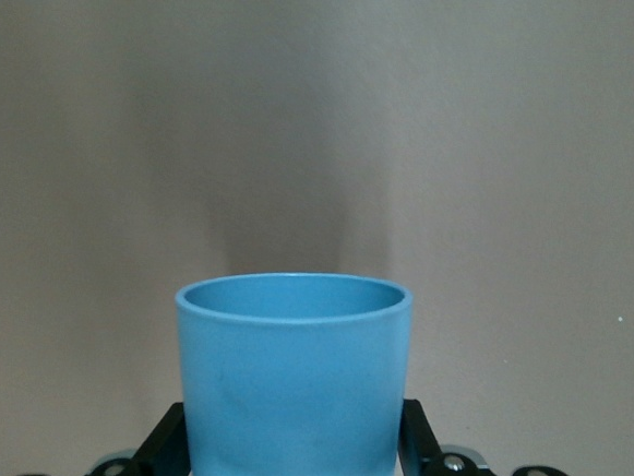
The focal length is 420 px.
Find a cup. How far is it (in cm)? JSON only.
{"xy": [294, 357], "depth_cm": 11.4}
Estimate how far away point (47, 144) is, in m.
0.26
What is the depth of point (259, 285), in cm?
18.2
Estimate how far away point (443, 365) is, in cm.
25.8
